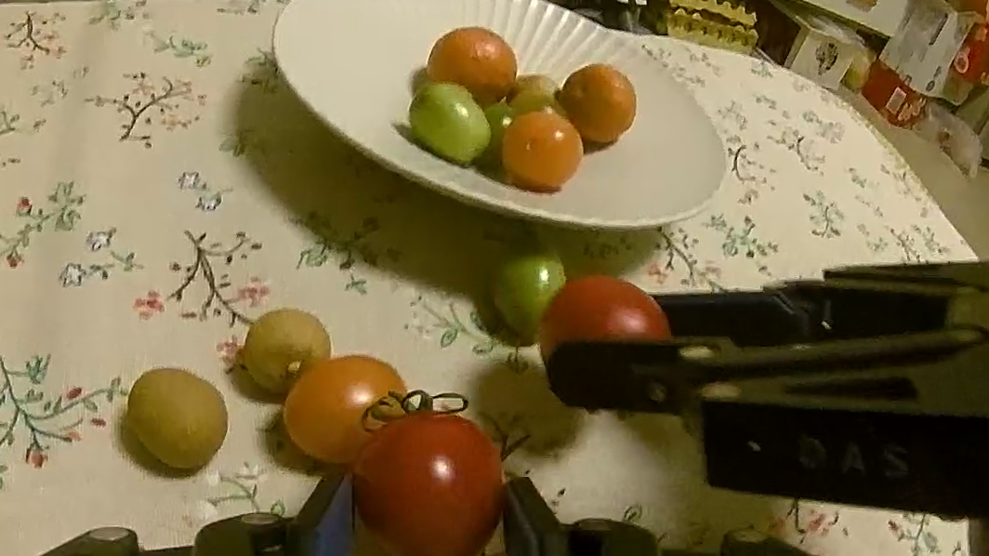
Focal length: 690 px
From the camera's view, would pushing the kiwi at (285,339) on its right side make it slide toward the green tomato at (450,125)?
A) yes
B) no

B

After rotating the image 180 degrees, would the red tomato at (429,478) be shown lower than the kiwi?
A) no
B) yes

A

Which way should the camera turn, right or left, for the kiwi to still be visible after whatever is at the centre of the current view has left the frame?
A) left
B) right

A

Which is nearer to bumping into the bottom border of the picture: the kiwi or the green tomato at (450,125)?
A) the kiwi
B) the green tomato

A

